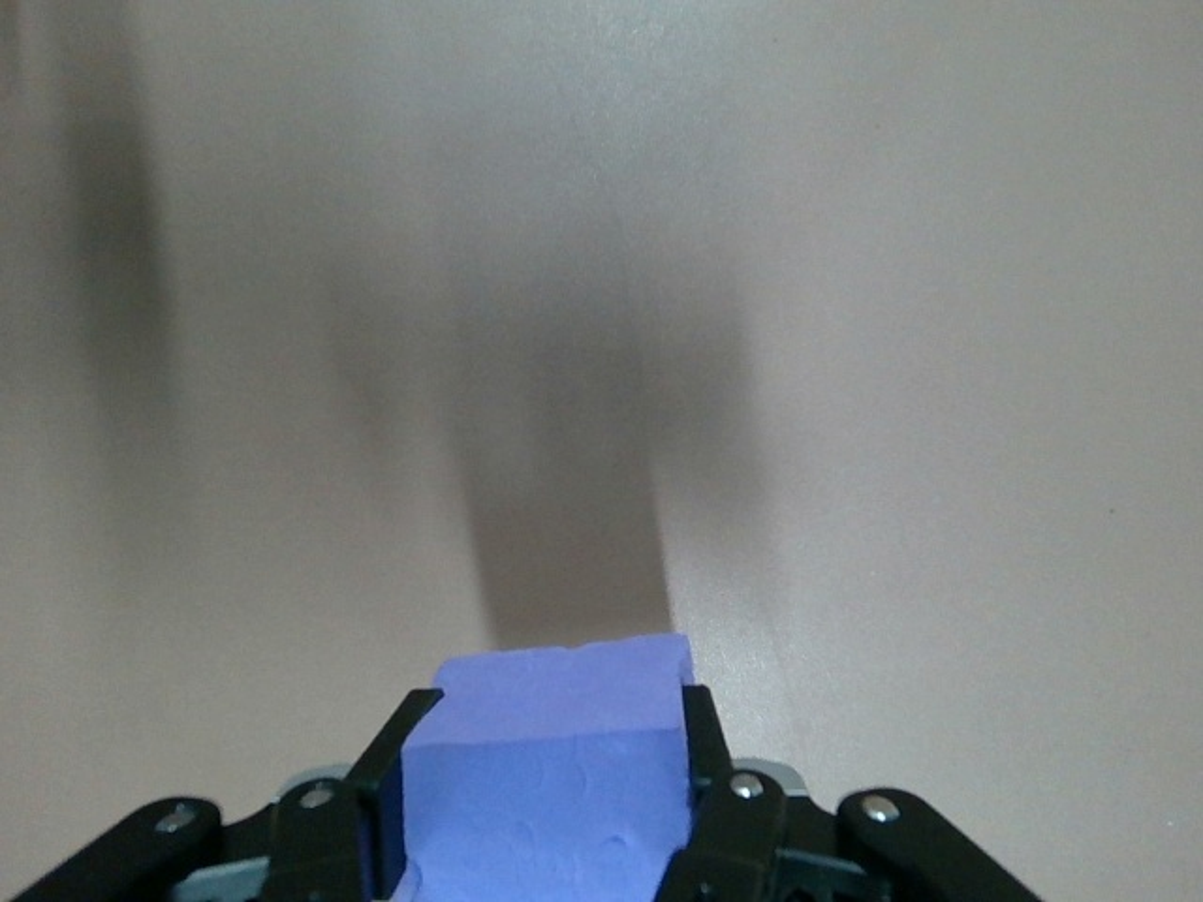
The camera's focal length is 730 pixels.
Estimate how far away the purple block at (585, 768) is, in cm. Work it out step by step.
Actual span ≈ 4.9 cm
Endpoints: (403, 768), (687, 768)
Span in the image = 687 − 403 = 284 px
Depth = focal length × actual span ÷ span in the image = 730 × 4.9 ÷ 284 = 12.6 cm
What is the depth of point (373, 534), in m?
0.262
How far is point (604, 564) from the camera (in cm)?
25.8
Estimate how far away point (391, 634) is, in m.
0.261
